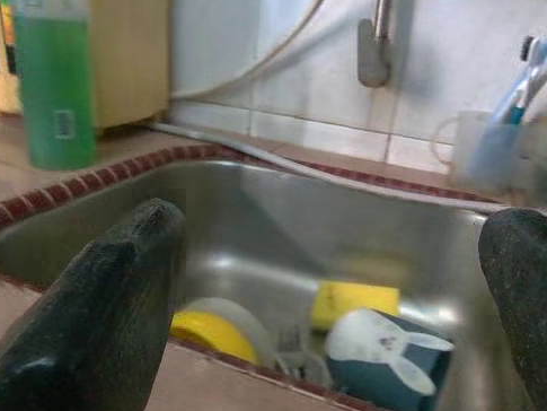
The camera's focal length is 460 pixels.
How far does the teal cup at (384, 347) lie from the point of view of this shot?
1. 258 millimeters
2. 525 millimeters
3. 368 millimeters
3. 368 millimeters
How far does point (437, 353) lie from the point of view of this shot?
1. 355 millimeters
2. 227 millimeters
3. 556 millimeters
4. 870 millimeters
1. 355 millimeters
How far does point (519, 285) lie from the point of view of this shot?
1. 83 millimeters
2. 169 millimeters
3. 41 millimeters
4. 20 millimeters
1. 83 millimeters
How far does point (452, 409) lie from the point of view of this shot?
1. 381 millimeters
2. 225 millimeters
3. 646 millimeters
1. 381 millimeters
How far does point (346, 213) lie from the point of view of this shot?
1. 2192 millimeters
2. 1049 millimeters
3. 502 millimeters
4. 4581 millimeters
3. 502 millimeters
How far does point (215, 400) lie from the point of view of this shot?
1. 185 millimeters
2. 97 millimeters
1. 185 millimeters
